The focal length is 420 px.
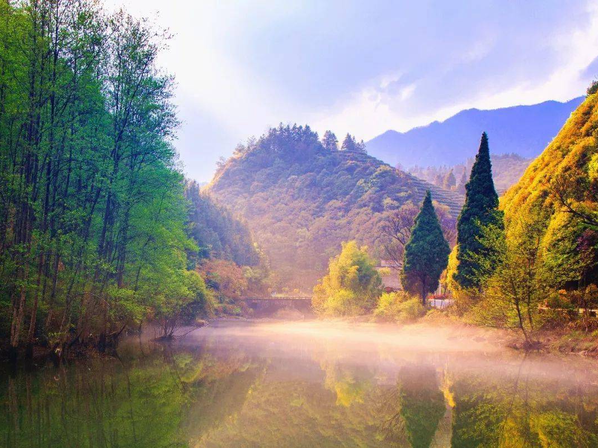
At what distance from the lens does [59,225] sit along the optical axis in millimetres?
20539

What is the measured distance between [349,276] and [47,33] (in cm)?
3936

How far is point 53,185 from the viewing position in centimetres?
1945

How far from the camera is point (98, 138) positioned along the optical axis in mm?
20960

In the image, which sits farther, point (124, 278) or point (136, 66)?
point (124, 278)

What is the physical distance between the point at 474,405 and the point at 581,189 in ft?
47.5

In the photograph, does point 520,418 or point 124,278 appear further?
point 124,278

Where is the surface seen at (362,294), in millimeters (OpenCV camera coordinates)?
(7626, 8468, 50182)

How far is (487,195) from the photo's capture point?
30.4m

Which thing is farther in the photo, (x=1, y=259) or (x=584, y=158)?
(x=584, y=158)

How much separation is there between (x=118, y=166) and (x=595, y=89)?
3056 cm

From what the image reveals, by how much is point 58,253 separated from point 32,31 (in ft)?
30.2

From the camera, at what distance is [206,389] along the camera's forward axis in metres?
15.2

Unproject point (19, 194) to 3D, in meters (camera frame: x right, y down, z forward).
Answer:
(-11.65, -1.22, 17.52)

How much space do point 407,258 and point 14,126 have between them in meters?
32.4

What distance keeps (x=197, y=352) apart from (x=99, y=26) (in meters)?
19.2

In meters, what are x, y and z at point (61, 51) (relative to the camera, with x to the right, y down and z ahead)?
(-10.45, -7.60, 18.49)

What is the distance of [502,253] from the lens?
22.0 m

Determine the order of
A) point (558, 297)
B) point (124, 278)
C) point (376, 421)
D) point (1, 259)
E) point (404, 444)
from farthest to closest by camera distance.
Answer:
point (124, 278) > point (558, 297) > point (1, 259) > point (376, 421) > point (404, 444)

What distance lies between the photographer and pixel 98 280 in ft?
80.9

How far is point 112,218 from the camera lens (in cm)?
2482

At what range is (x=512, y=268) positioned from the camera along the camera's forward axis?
2112 cm

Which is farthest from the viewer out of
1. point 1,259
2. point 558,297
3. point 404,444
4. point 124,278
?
point 124,278
